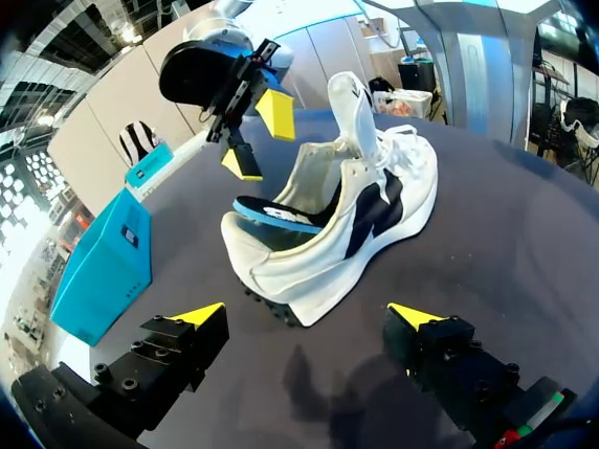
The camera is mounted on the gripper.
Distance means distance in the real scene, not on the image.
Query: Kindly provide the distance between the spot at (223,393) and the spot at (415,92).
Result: About 261.3 centimeters.
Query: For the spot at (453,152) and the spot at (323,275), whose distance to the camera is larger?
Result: The spot at (453,152).
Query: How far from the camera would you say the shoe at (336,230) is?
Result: About 16.3 centimeters.
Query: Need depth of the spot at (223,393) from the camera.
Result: About 17.7 centimeters.
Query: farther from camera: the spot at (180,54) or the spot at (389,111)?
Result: The spot at (389,111).
